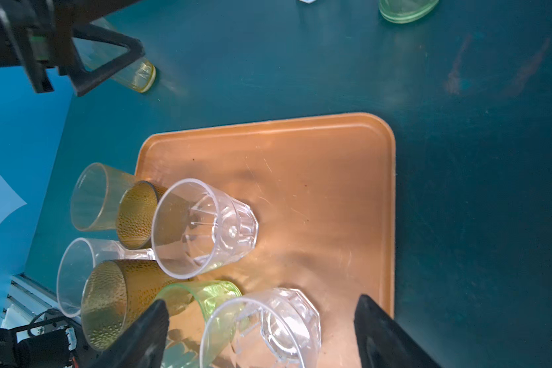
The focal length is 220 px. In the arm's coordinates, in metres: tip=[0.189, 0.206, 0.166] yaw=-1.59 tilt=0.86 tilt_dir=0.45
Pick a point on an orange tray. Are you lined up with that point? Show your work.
Orange tray: at (310, 170)
Going straight down, the gripper lands at: (324, 274)
Error right in the picture ≈ -0.006 m
Error up in the picture ≈ 0.104 m
Picture right, in the arm's axes = (cos(yaw), sin(yaw)) = (cos(-1.59), sin(-1.59)) = (-0.019, -1.000)
Picture up, in the arm's axes = (-sin(yaw), cos(yaw)) = (1.000, -0.019)
Move = error right × picture right + error up × picture up = -0.006 × (-0.019, -1.000) + 0.104 × (1.000, -0.019) = (0.104, 0.004) m
Goal = tip + move = (0.189, 0.206) + (0.104, 0.004) = (0.293, 0.210) m
Distance to move = √(0.104² + 0.004²) = 0.104 m
Lined up (within 0.02 m)? 0.104 ≥ 0.02, so no
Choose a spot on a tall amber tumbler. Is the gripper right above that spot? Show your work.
Tall amber tumbler: at (125, 283)
Going straight down, the gripper lands at: (324, 274)
Error right in the picture ≈ -0.167 m
Error up in the picture ≈ -0.004 m
Picture right, in the arm's axes = (cos(yaw), sin(yaw)) = (cos(-1.59), sin(-1.59)) = (-0.019, -1.000)
Picture up, in the arm's axes = (-sin(yaw), cos(yaw)) = (1.000, -0.019)
Move = error right × picture right + error up × picture up = -0.167 × (-0.019, -1.000) + (-0.004) × (1.000, -0.019) = (-0.001, 0.167) m
Goal = tip + move = (0.189, 0.206) + (-0.001, 0.167) = (0.188, 0.373) m
Distance to move = √((-0.001)² + 0.167²) = 0.167 m
Lined up (within 0.02 m)? 0.167 ≥ 0.02, so no
